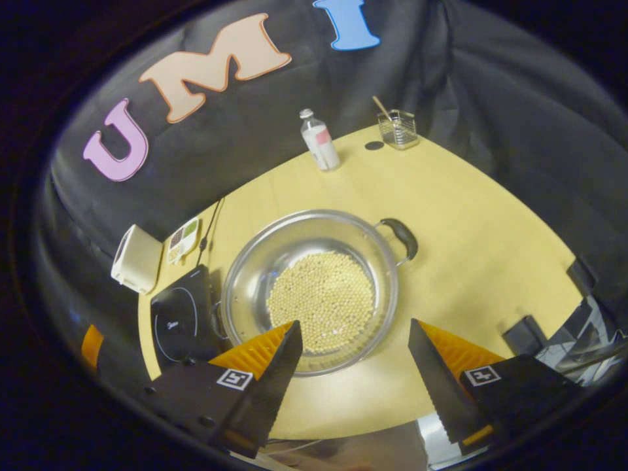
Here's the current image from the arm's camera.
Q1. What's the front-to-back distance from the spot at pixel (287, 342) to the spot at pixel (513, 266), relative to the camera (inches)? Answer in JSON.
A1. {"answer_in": 3.5}

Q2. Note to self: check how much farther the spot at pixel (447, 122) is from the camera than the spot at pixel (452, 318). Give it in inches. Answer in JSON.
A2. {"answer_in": 15.2}

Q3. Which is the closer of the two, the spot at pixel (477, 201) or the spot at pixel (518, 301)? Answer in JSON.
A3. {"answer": "spot at pixel (518, 301)"}

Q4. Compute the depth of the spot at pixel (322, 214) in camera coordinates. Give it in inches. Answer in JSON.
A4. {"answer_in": 12.6}

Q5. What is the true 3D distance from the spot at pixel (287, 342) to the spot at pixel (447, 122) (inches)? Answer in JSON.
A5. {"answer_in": 36.9}

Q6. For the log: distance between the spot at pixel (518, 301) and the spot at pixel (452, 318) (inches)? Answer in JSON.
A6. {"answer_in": 4.3}

